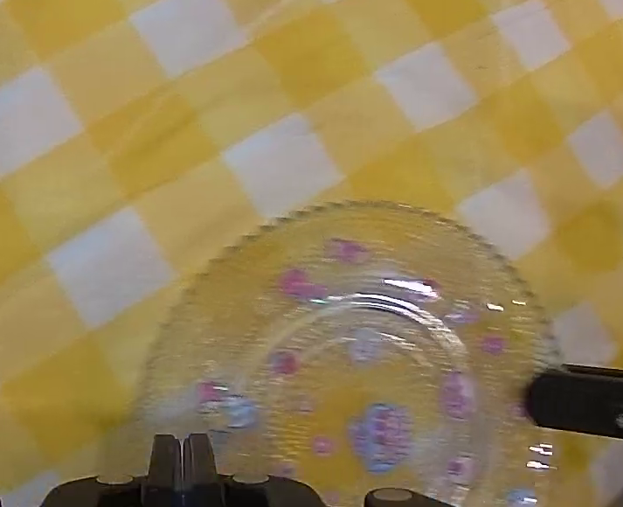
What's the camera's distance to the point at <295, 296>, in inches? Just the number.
7.8
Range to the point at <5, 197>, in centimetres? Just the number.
18.0
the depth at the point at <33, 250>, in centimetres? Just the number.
18.0
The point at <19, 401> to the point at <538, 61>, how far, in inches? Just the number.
8.8
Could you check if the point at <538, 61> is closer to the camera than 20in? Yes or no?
yes
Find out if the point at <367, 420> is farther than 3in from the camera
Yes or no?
yes
